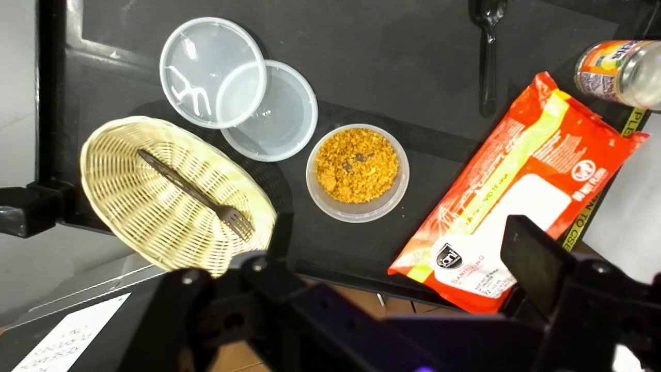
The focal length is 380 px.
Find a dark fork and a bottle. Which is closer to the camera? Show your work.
Dark fork: at (186, 187), depth ≈ 47.4 cm
Bottle: at (615, 72), depth ≈ 37.0 cm
Compare the depths: 37.0 < 47.4
Answer: bottle
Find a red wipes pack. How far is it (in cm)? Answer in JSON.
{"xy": [490, 206], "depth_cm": 43.2}
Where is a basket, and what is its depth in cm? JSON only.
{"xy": [155, 212], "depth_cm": 48.3}
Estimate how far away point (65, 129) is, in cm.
45.6
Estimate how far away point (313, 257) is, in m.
0.521
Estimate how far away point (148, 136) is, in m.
0.438
